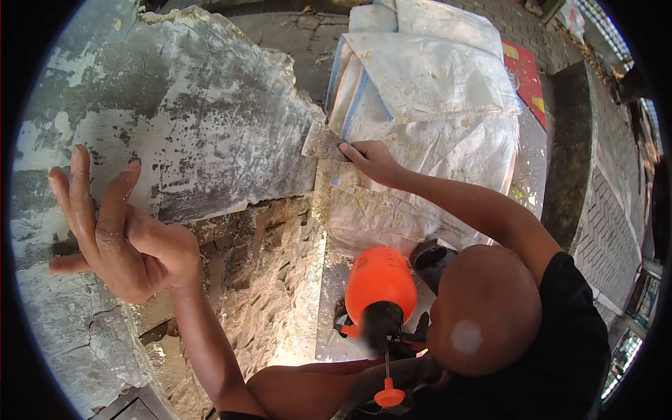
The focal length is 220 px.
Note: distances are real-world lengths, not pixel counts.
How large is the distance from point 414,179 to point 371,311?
0.235 m

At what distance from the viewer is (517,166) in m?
0.444

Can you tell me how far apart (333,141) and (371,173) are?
0.312ft

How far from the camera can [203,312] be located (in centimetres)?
17.7

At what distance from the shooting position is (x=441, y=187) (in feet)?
1.060

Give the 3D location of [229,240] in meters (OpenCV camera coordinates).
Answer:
(-0.182, 0.049, 0.321)

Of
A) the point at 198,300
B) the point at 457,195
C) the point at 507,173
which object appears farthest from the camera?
the point at 507,173

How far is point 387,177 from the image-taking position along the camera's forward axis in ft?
1.288

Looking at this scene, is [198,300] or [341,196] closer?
[198,300]

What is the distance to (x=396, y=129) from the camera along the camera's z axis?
0.456m

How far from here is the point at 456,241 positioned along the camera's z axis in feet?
1.565

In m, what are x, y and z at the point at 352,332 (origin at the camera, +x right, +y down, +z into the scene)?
(0.018, 0.177, 0.279)

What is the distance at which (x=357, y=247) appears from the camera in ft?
1.810

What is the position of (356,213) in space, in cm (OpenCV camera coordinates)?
(4.1, 0.7, 53.5)

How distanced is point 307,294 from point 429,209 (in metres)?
1.046

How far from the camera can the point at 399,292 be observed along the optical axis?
0.361m

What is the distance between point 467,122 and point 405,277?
37.7cm

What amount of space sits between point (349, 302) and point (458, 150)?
40.9 cm

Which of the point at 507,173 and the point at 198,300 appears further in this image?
the point at 507,173

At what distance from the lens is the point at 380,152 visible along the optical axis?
0.397m

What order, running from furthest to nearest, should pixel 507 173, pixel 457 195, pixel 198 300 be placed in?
pixel 507 173 > pixel 457 195 > pixel 198 300

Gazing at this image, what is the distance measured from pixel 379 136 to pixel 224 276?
0.439m
